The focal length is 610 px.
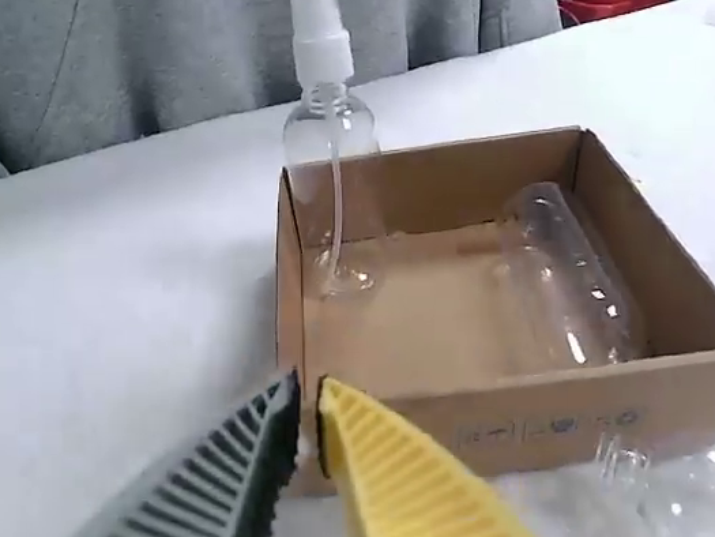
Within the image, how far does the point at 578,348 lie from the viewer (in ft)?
0.884

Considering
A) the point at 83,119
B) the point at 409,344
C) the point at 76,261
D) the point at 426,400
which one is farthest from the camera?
the point at 83,119

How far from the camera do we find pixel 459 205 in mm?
331

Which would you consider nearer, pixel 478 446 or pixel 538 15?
pixel 478 446

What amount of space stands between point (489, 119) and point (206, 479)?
0.383 m

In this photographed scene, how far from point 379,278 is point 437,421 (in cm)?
12.2

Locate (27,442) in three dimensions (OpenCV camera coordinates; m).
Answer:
(-0.141, 0.074, 0.262)

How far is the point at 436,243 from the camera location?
33.3 centimetres

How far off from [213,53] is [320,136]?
209 mm

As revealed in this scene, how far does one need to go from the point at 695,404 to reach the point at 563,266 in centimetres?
10.6

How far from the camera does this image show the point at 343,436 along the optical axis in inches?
4.52

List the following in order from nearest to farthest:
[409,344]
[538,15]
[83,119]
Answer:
1. [409,344]
2. [83,119]
3. [538,15]

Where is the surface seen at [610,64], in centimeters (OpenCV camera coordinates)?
(19.6, -15.8, 48.0)

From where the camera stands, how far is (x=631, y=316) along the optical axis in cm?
27.3

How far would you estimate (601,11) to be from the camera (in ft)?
4.889

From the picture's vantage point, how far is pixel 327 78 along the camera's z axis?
246 mm

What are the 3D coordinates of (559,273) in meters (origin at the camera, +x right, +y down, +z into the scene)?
(0.099, 0.002, 0.304)

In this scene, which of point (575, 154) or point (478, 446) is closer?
point (478, 446)

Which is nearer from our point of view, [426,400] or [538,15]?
[426,400]

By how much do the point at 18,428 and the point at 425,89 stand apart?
360 mm

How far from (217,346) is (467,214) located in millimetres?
150

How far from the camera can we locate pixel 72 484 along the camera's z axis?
0.245 m

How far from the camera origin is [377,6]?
18.19 inches
